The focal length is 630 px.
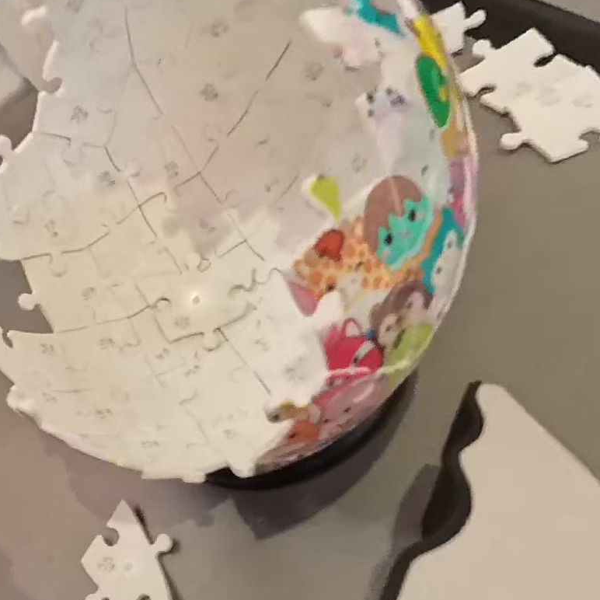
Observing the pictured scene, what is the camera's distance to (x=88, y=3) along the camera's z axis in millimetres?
163

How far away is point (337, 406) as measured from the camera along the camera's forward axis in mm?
124

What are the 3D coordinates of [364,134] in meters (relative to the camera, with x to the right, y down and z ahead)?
(0.008, -0.025, 0.111)

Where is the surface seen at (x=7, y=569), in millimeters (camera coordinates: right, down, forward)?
(-100, 94, 188)

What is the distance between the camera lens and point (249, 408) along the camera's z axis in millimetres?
168

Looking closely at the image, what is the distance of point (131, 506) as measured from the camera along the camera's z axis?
0.19 meters

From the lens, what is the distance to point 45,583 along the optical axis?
0.18m

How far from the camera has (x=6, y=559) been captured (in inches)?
7.48

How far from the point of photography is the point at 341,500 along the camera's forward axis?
0.588ft

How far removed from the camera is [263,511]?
0.598 feet

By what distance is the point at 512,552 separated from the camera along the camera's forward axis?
0.09 m
